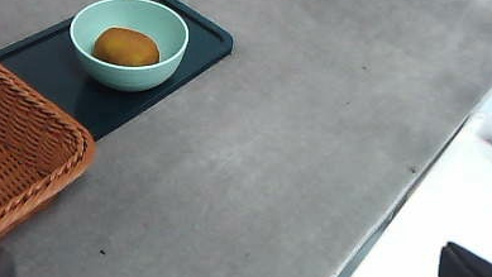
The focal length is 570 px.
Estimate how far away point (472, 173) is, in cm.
59.4
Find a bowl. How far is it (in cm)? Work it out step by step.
Position in the image: (146, 15)
Edges: (73, 44), (186, 44)
Size in the image = 186 - 73 = 113 px
True size ≈ 11.6 cm
Depth = focal length * true size / size in the image = 570 * 11.6 / 113 = 58.5 cm
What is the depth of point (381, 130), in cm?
62.5
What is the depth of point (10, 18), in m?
0.68
